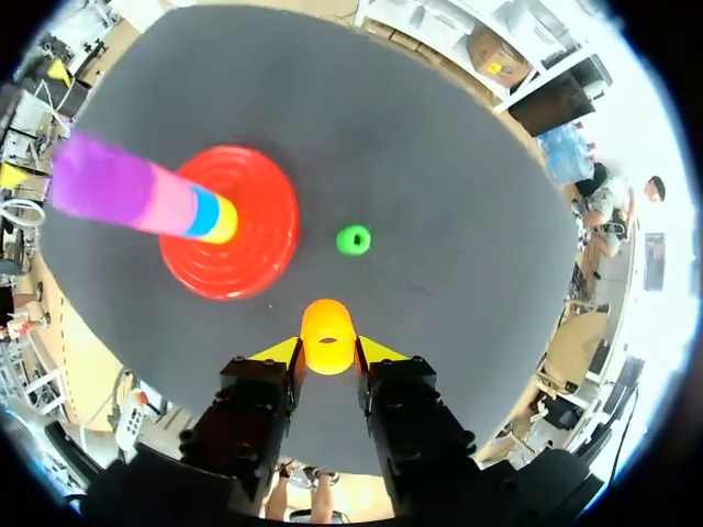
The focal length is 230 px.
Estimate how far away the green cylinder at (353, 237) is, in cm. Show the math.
Real size ≈ 2.7 cm
Edges: (353, 225), (353, 255)
Apparent size = 255 − 225 = 30 px
Distance from the camera = focal length × real size ÷ apparent size = 230 × 2.7 ÷ 30 = 20.7 cm
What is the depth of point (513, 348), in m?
0.309
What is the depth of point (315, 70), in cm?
24.4
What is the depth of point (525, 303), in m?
0.307
